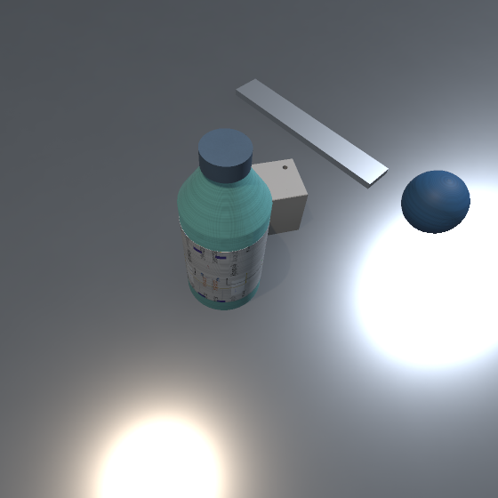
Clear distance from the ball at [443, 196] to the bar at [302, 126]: 35 millimeters
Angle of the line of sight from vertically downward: 33 deg
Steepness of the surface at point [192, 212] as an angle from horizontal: 59 deg
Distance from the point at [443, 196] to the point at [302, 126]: 172 millimeters
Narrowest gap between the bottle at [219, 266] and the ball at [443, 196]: 140 millimeters
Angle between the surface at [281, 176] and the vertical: 90 deg
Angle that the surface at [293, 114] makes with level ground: 0 deg
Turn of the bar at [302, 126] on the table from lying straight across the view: 46 deg
